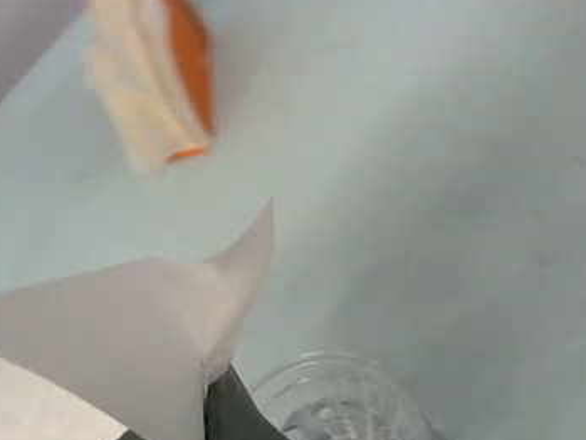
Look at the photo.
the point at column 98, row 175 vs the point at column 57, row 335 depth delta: 0.531 m
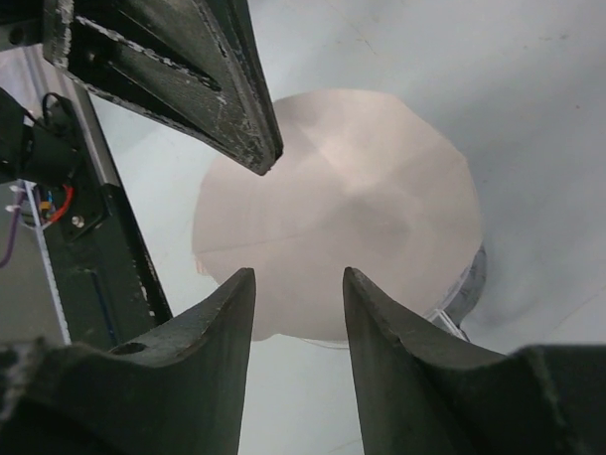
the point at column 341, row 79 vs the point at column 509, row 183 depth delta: 0.072 m
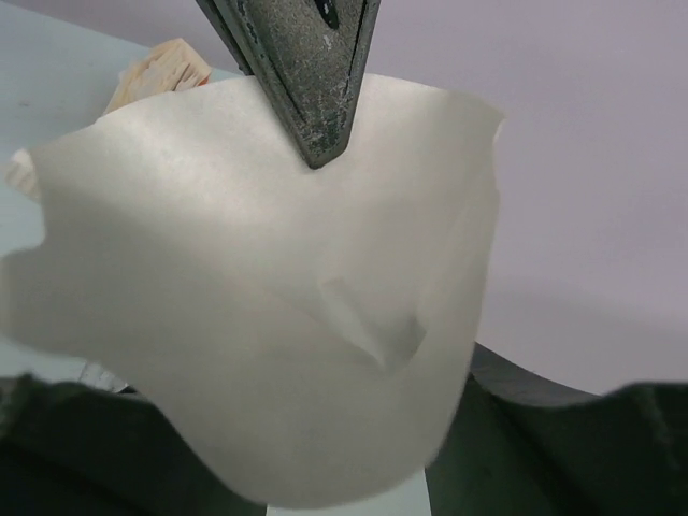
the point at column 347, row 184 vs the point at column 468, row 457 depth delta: 0.051 m
